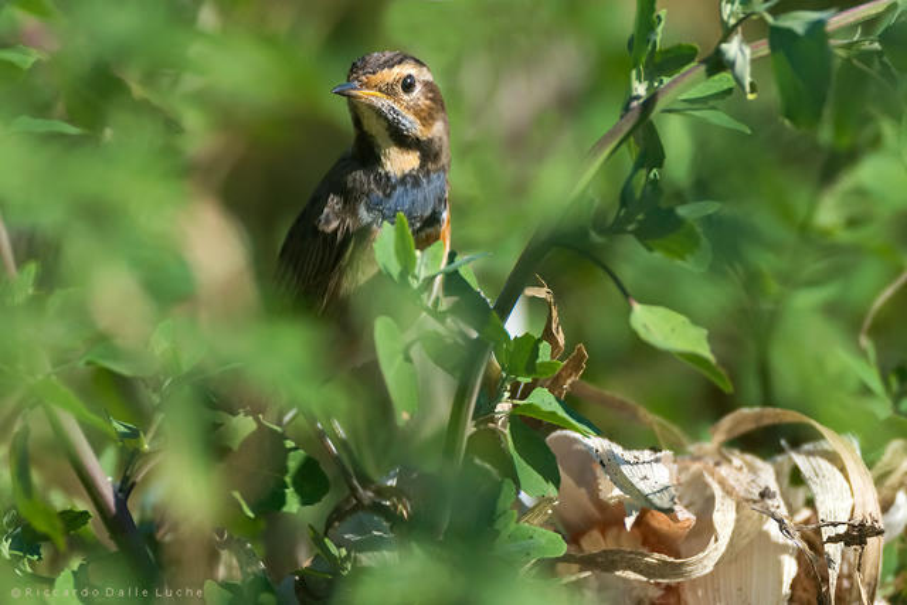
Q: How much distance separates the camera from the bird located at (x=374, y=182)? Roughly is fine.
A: roughly 54 cm
